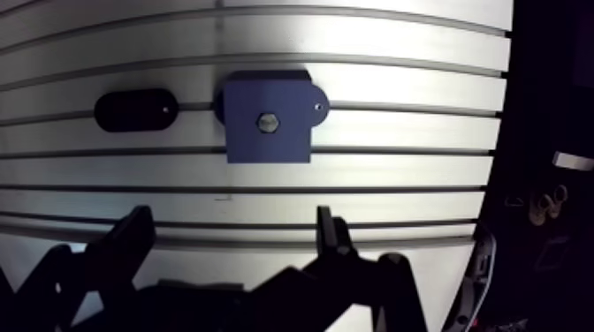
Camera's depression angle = 66 degrees
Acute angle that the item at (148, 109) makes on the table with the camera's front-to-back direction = 86 degrees
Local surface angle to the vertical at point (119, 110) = 77 degrees
